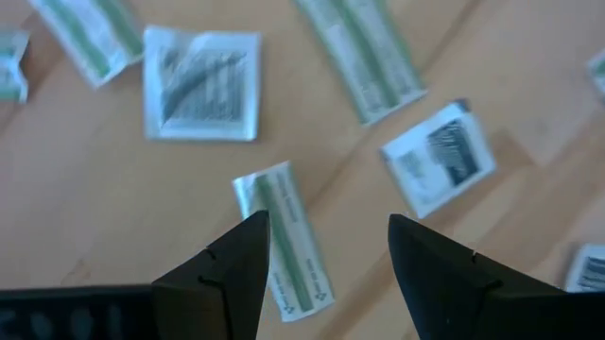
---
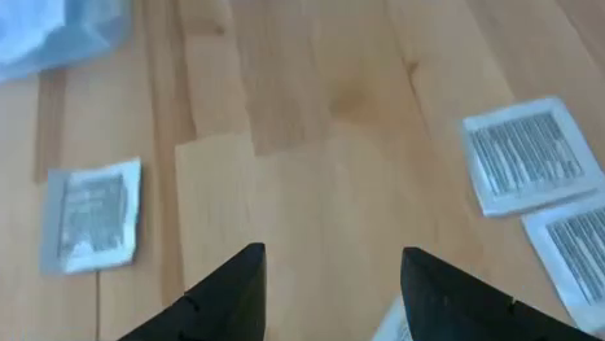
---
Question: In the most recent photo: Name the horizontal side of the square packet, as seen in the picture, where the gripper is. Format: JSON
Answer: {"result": "right"}

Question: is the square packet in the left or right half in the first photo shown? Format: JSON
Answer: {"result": "right"}

